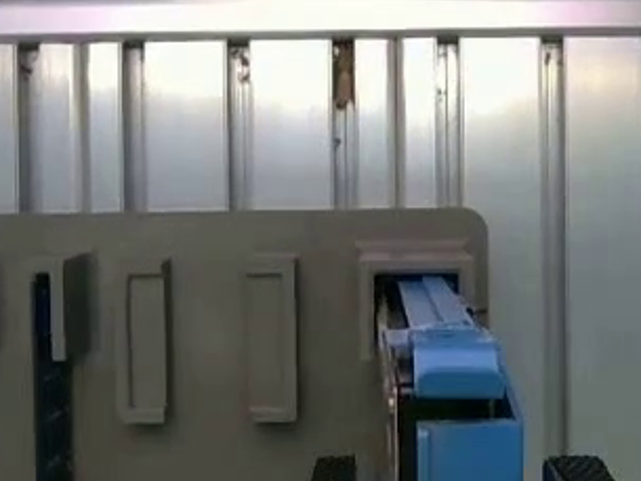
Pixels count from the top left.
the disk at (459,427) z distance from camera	0.16 m
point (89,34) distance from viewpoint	0.32 m
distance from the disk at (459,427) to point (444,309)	0.06 m
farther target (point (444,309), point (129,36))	Point (129,36)
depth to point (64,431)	0.32 m
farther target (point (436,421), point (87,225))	Point (87,225)
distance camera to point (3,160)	0.33 m
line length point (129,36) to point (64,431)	0.15 m
